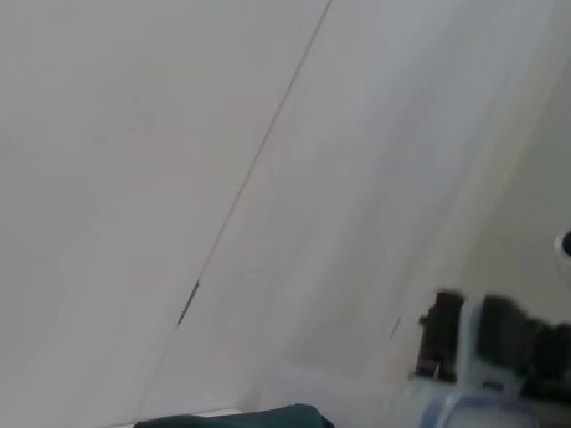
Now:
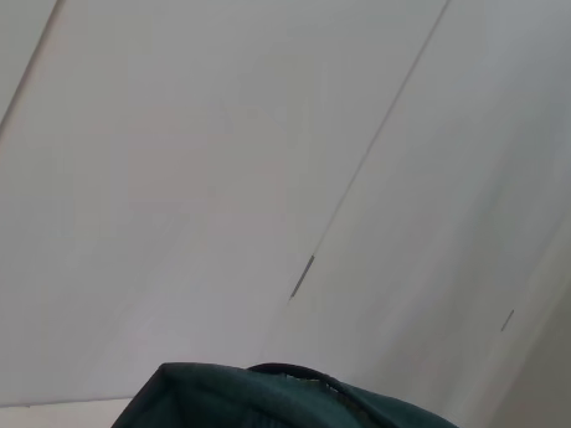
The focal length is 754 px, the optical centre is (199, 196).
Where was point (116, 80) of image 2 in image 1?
out of view
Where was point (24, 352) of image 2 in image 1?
out of view
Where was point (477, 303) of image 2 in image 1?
[366, 312]
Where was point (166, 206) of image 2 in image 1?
[37, 244]
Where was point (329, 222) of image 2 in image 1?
[213, 247]
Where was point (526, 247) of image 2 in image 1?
[410, 255]
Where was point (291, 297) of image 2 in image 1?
[178, 323]
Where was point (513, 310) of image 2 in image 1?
[401, 316]
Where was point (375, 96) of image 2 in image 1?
[250, 121]
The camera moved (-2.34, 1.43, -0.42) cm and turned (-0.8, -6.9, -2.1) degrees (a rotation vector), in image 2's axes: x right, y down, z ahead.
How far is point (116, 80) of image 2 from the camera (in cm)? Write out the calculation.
Same point in image 1: out of view, so can't triangulate
Estimated depth ≈ 41.1 cm
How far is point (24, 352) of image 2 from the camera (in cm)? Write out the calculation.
Same point in image 1: out of view, so can't triangulate
Estimated depth ≈ 45.5 cm
